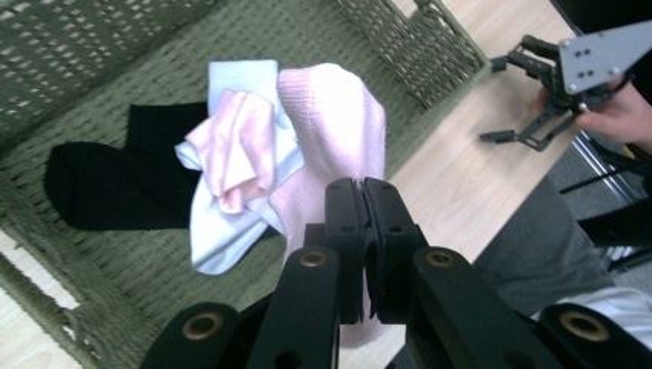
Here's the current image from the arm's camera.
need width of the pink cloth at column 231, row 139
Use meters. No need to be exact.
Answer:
0.07
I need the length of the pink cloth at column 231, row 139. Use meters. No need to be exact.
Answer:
0.11
